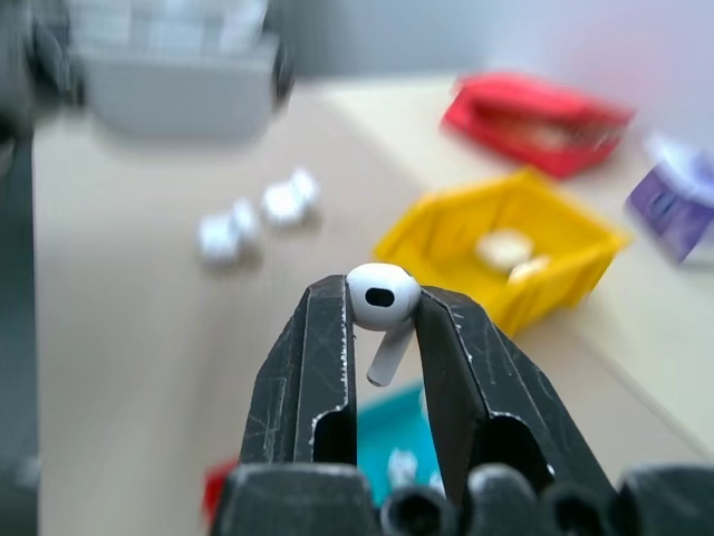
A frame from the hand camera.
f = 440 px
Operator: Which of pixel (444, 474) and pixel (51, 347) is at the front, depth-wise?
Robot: pixel (444, 474)
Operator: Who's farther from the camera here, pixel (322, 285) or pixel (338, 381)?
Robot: pixel (322, 285)
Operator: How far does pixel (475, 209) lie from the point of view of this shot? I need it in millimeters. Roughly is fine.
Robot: 385 mm
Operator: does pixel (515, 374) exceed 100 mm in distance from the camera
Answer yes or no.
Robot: no
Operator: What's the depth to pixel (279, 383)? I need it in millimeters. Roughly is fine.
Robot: 63 mm
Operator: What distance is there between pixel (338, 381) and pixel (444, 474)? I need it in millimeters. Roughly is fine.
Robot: 25 mm
